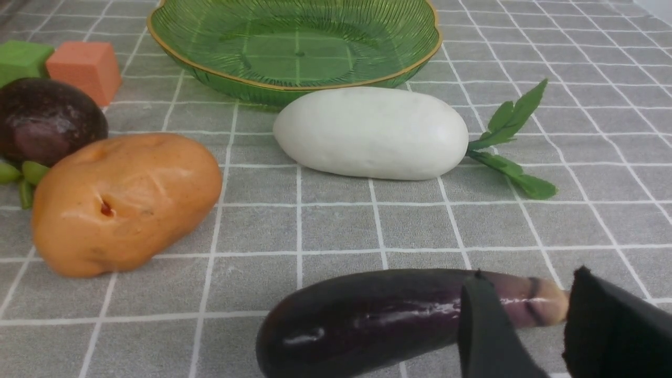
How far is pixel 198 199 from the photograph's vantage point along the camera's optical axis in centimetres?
24.5

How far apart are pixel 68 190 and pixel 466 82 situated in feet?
1.068

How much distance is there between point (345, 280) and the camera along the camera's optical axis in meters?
0.213

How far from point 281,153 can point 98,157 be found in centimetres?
12.8

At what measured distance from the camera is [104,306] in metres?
0.239

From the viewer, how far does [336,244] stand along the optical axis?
277 mm

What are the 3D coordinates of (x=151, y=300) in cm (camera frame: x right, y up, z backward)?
(-9.9, -5.2, -24.3)

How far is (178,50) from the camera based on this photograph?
0.401m

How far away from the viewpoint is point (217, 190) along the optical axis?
0.259m

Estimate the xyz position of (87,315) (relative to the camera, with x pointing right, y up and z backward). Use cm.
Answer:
(-12.6, -5.8, -23.4)

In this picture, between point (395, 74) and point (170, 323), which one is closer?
point (170, 323)

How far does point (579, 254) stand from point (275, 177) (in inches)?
7.65

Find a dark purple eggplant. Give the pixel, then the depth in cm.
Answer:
(367,321), 19.3 cm

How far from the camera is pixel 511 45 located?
479mm

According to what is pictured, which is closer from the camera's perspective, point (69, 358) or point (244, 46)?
point (69, 358)

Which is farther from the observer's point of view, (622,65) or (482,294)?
(622,65)

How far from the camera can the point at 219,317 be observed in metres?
0.238

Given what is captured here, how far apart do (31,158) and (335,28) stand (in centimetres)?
31.2
